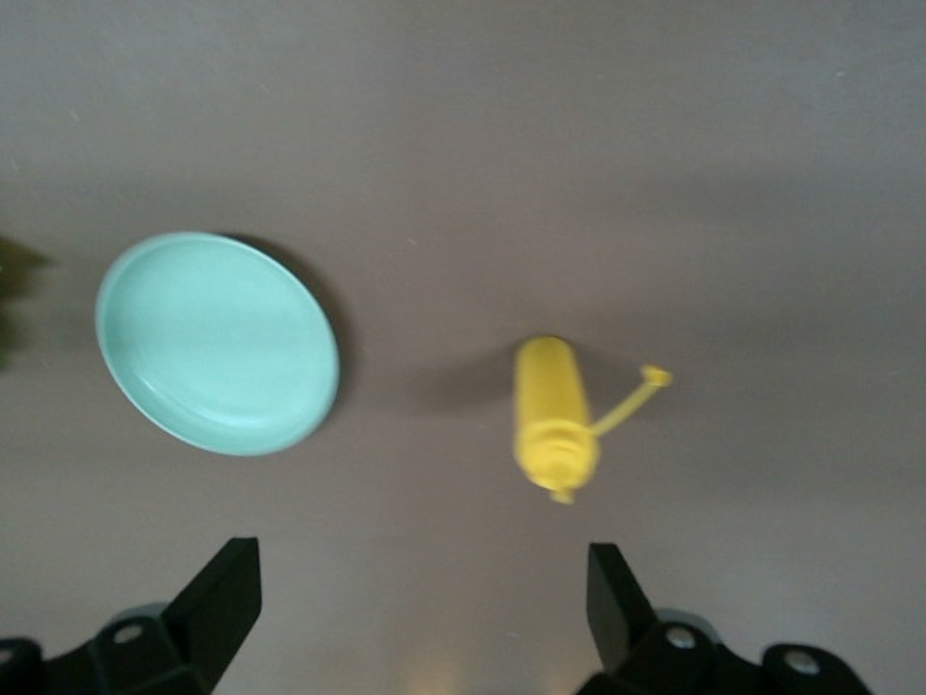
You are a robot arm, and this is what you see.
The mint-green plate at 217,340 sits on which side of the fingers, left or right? left
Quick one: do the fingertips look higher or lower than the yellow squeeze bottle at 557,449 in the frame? lower
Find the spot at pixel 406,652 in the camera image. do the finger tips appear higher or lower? higher
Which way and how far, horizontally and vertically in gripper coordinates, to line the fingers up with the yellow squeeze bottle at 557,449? right by 2.6 inches / down by 0.8 inches
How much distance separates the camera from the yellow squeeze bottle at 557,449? roughly 13.3 inches
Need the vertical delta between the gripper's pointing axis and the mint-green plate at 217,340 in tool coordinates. up by 1.2 inches
